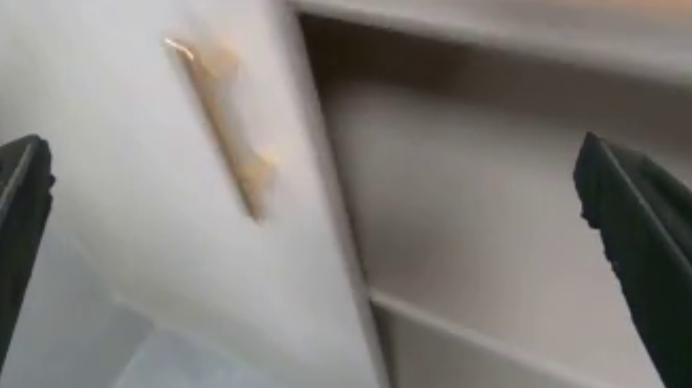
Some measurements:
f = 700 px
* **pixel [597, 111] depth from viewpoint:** 62.2 cm
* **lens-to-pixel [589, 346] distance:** 53.4 cm
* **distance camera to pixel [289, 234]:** 53.5 cm
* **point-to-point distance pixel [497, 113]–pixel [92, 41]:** 36.3 cm
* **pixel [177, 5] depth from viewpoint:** 37.4 cm
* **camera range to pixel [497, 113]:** 64.3 cm
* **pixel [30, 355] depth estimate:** 87.6 cm
